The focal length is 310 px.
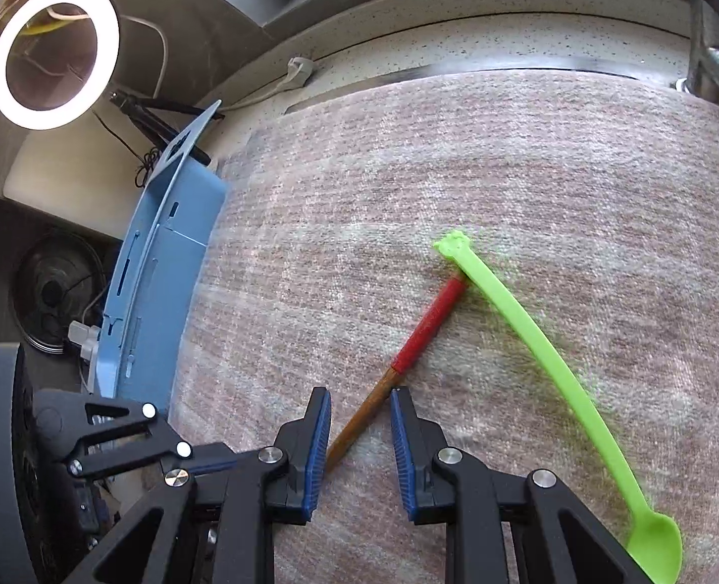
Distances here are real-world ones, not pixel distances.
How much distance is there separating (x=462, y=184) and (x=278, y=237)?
0.387 feet

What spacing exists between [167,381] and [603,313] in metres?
0.314

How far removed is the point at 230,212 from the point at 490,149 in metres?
0.206

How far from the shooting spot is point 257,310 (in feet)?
0.612

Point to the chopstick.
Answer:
(429, 323)

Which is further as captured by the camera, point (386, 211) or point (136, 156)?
point (136, 156)

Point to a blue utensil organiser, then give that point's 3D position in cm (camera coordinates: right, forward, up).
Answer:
[157, 288], at (-17.2, 22.6, 0.6)

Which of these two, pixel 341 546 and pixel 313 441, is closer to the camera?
pixel 313 441

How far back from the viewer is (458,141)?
138 mm

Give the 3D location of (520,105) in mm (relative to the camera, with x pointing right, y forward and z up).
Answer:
(80, 122, 96)

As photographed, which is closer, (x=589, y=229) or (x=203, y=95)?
(x=589, y=229)

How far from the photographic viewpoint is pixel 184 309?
0.829ft

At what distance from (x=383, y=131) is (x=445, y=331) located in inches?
4.86

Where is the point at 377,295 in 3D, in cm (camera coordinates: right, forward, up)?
(0.8, 14.1, -0.2)

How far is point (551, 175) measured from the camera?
0.106 metres

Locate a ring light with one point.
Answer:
[56, 55]

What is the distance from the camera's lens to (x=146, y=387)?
0.728ft

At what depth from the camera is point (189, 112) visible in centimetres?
39.8

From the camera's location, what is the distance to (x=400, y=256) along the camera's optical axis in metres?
0.139

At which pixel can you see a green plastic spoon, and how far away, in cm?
[550, 354], 8.7 cm

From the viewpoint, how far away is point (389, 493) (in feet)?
0.362
